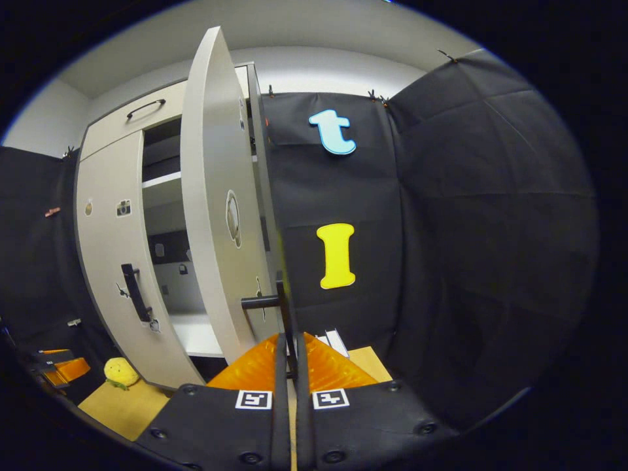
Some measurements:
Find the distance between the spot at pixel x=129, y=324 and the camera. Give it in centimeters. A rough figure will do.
30 cm
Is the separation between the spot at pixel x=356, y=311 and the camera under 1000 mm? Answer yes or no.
yes
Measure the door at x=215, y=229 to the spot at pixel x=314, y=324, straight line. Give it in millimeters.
797 mm
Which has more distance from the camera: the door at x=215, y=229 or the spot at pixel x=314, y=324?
the spot at pixel x=314, y=324
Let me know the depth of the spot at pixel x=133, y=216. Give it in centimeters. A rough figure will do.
31 cm
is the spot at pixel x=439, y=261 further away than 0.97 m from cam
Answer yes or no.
no
